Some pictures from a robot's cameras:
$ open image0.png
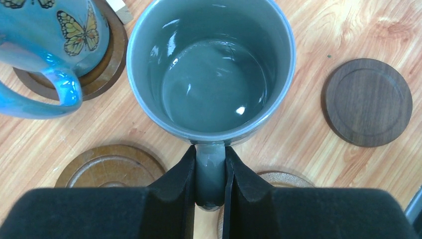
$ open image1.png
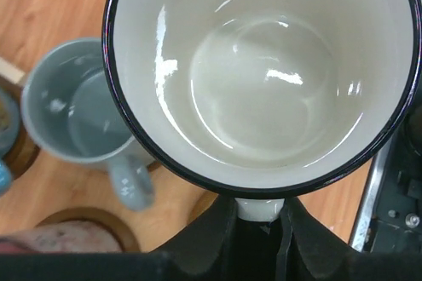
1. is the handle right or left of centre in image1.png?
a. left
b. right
a.
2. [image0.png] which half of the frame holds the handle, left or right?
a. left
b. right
a.
